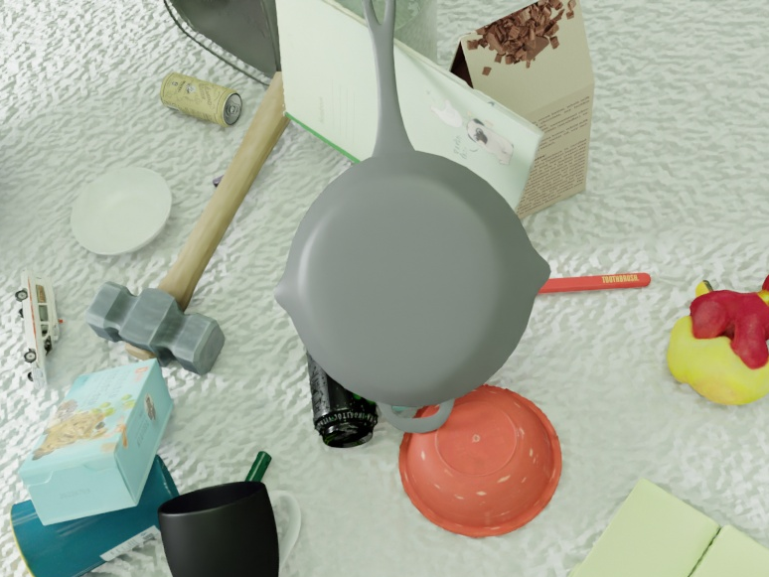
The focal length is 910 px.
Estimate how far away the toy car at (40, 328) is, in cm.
85.5
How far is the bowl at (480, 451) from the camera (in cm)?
71.4
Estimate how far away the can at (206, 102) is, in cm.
94.5
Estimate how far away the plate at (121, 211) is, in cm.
90.1
